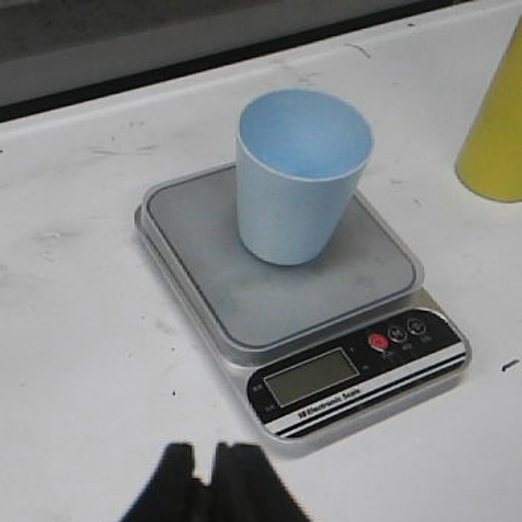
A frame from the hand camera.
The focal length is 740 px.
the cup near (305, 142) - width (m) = 0.067
